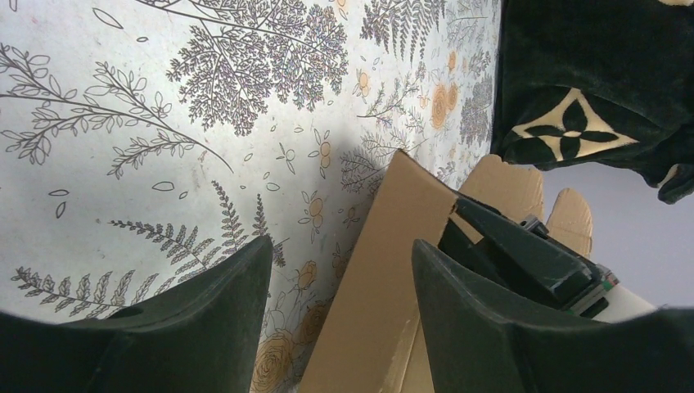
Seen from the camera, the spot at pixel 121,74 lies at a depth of 0.120 metres.
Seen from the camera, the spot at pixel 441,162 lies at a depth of 0.403 metres.
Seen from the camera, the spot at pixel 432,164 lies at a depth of 0.380 metres.
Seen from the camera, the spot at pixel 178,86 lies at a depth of 0.136 metres.
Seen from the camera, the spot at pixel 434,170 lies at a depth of 0.386 metres.
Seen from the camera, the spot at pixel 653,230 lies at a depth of 0.659 metres.
